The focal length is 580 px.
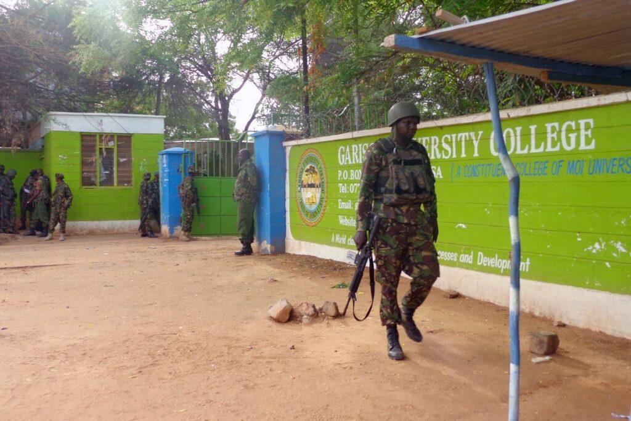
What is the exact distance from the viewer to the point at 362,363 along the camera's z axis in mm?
4066

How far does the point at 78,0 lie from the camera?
1673 cm

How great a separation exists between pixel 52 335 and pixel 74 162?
1074 cm

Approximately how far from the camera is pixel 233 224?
13.5m

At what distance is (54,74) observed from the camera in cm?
1593

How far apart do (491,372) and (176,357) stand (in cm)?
223

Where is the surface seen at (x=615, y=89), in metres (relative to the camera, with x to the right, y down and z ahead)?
(2.33, -0.94, 4.51)

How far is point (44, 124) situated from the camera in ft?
49.0

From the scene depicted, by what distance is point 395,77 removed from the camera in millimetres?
8867

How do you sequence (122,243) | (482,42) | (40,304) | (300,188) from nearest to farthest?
(482,42)
(40,304)
(300,188)
(122,243)

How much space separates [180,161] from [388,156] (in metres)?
9.54

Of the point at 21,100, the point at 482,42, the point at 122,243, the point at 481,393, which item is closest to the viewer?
the point at 482,42

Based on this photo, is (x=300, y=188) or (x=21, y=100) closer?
(x=300, y=188)

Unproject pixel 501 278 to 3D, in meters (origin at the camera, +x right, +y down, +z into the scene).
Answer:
(1.76, 0.64, 5.50)

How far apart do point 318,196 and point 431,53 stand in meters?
6.03

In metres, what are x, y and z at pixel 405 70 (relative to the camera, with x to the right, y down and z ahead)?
(1.31, -2.03, 8.44)

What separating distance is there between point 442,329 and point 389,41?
2.88m

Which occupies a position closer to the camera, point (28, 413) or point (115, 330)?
point (28, 413)

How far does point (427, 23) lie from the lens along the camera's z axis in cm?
768

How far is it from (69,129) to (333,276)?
9947 mm

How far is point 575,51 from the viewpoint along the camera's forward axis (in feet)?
10.8

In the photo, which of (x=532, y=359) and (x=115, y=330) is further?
(x=115, y=330)

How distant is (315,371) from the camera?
3.95 metres
